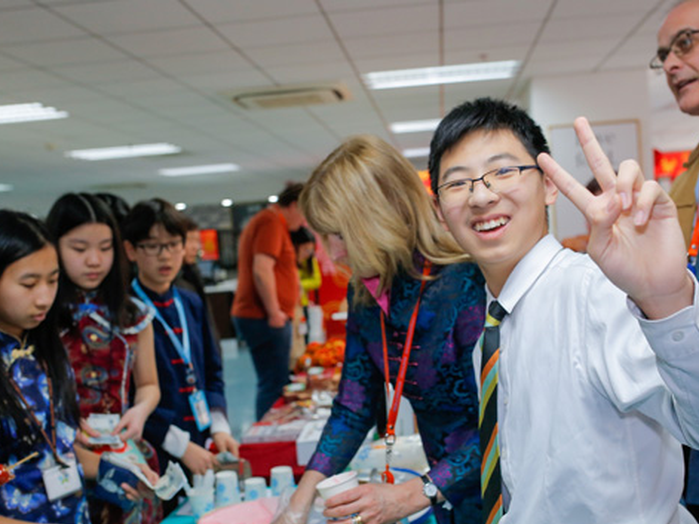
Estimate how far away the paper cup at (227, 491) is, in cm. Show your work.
Edges: (227, 470), (227, 505)
Actual span ~ 9.6 cm
Span in the image = 505 - 470 = 35 px
Focal length ~ 640 px
Depth = focal length * actual span / span in the image = 640 * 9.6 / 35 = 175.5 cm
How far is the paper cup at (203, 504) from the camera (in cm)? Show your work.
Edges: (199, 487), (199, 518)
Actual span ~ 8.4 cm
Span in the image = 518 - 487 = 31 px
Depth = focal length * actual span / span in the image = 640 * 8.4 / 31 = 173.4 cm
